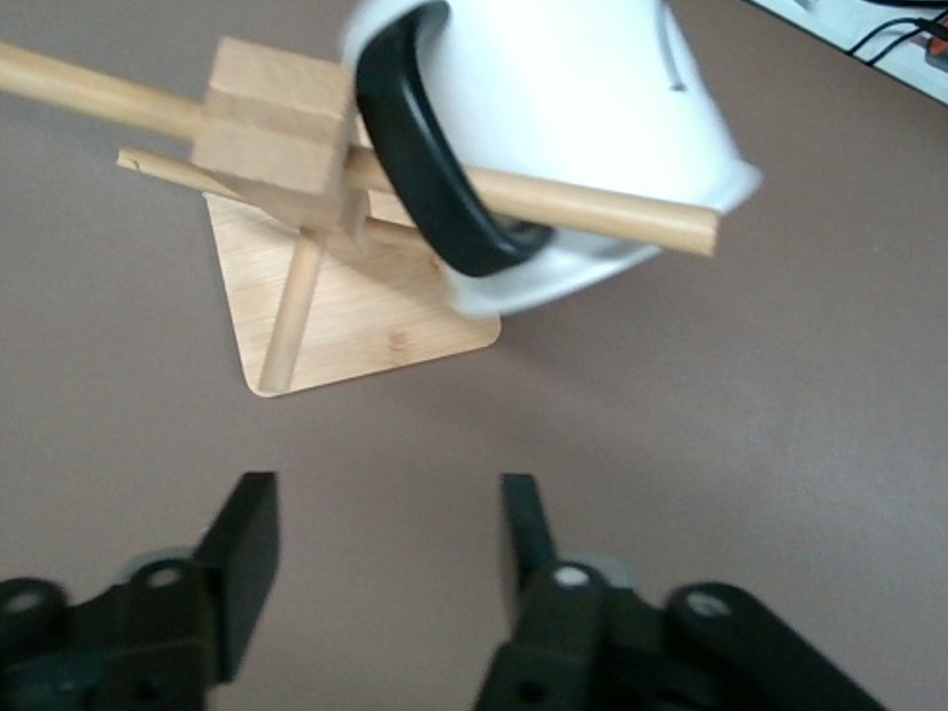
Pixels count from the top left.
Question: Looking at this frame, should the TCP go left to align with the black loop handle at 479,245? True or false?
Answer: false

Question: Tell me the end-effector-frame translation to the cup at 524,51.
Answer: Go 3 centimetres right, 11 centimetres up and 1 centimetre forward.

